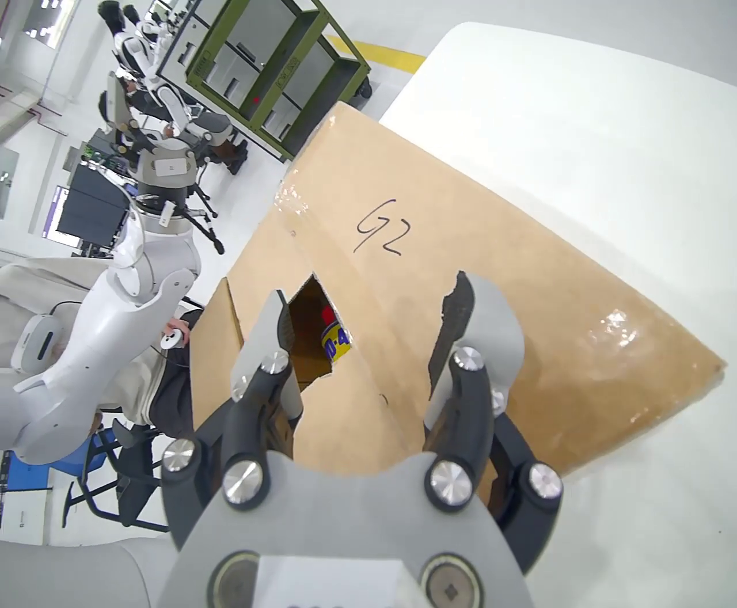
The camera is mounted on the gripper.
[request] Out of the spot at (562, 71) and the spot at (167, 55), which one is the farther away?
[reply] The spot at (167, 55)
[request] How far is the spot at (623, 548) from me, looking through this camera?
[reply] Approx. 0.175m
[request] Identify whichever of the spot at (615, 92) and the spot at (489, 261) lies farther from the camera.
[reply] The spot at (615, 92)
[request] Out of the spot at (520, 49) and the spot at (144, 364), which is closer in?
[reply] The spot at (520, 49)
